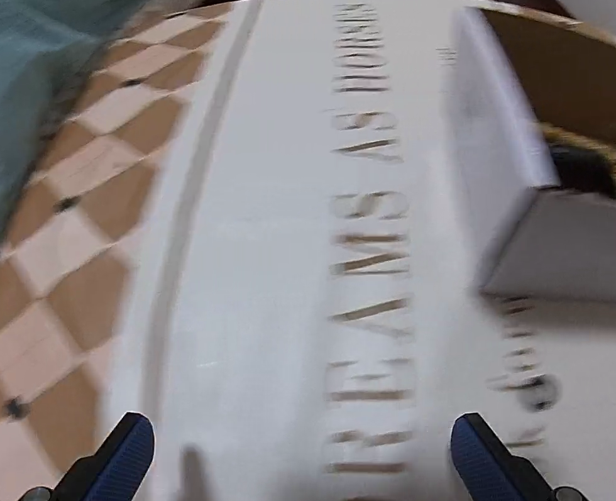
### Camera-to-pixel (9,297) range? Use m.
The image puts pixel (9,297) at a depth of 0.170m.

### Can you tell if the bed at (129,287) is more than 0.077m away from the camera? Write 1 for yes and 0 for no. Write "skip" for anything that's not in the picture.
skip

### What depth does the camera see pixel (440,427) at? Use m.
Along the camera's viewing axis, pixel (440,427) is 0.122m out.

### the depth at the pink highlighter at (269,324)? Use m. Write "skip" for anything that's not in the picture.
skip

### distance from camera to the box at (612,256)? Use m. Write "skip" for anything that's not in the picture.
From the lens, the box at (612,256) is about 0.105m away.

